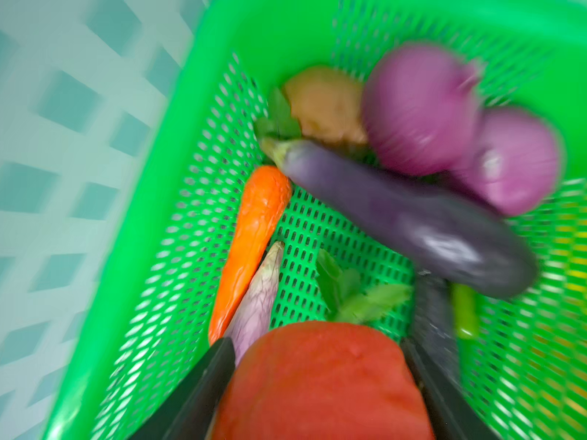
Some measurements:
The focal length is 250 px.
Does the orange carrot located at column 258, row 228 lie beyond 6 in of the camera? yes
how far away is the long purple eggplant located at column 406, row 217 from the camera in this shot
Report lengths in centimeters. 15.0 cm
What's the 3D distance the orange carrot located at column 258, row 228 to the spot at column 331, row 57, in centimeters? 13.1 cm
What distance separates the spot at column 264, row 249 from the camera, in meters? 0.210 m
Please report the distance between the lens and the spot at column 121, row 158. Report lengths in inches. 8.6 in
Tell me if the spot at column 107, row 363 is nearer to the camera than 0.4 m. yes
